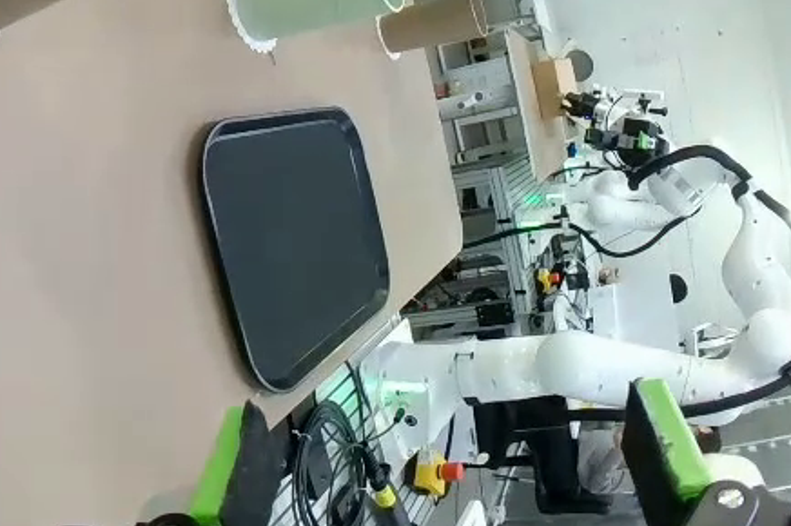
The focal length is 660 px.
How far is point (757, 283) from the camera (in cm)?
98.3
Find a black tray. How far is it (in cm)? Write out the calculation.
Position in the image: (296, 238)
Edge pixels: (268, 116), (325, 356)
Span in pixels = √((325 - 268)² + (356 - 116)²) = 247 px
Real span ≈ 26.2 cm
Depth = focal length × real span / span in pixels = 660 × 26.2 / 247 = 70.0 cm
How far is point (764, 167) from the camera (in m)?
4.523
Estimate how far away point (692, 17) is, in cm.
455.7
